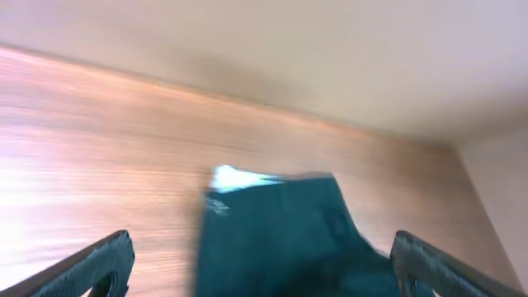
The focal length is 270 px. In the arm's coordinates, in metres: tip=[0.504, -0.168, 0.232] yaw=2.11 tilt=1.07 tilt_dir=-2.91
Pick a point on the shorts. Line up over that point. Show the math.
Shorts: pixel (280, 240)
Where the gripper would land: (149, 282)
Error right in the image ≈ 0.162 m
Error up in the image ≈ 0.060 m
Image right, in the arm's axes = (cos(yaw), sin(yaw)) = (cos(2.11), sin(2.11)) = (-0.513, 0.858)
Image up, in the arm's axes = (-sin(yaw), cos(yaw)) = (-0.858, -0.513)
Move = error right * image right + error up * image up = 0.162 * (-0.513, 0.858) + 0.060 * (-0.858, -0.513) = (-0.135, 0.108) m
Goal = tip + move = (0.504, -0.168) + (-0.135, 0.108) = (0.369, -0.060) m
Distance to move = sqrt((-0.135)^2 + 0.108^2) = 0.173 m
Already lined up (within 0.02 m)? 0.173 >= 0.02, so no
